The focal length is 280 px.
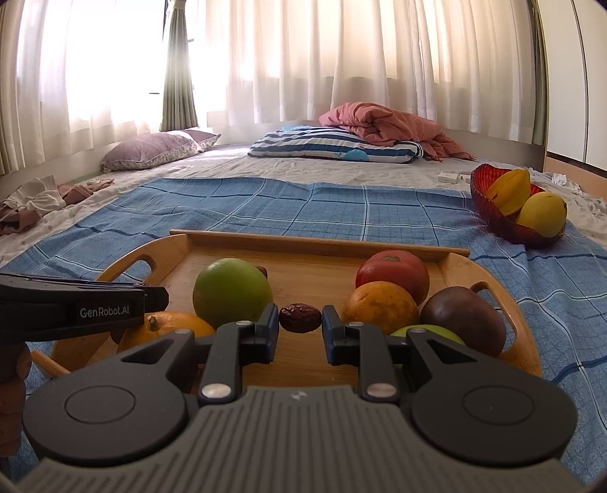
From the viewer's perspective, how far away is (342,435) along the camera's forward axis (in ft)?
0.140

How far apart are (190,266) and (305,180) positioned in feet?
1.618

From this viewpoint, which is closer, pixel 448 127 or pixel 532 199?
pixel 532 199

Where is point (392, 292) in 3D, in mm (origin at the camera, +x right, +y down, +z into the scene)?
(59, 32, 173)

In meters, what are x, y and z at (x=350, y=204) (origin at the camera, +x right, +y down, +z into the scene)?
(0.091, -0.067, 0.505)

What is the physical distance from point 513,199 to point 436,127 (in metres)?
1.014

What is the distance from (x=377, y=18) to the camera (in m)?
1.168

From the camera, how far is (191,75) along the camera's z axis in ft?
4.787

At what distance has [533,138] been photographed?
47.85 inches

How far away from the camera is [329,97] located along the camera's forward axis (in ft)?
4.779

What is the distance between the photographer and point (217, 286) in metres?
0.183

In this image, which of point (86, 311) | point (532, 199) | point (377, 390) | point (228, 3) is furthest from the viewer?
point (228, 3)

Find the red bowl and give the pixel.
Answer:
(483,201)

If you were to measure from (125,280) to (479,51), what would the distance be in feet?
6.198

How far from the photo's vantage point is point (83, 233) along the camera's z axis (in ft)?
1.294

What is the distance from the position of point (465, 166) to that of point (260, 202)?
941mm

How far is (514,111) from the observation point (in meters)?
1.195

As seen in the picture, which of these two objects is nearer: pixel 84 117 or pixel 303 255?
pixel 303 255
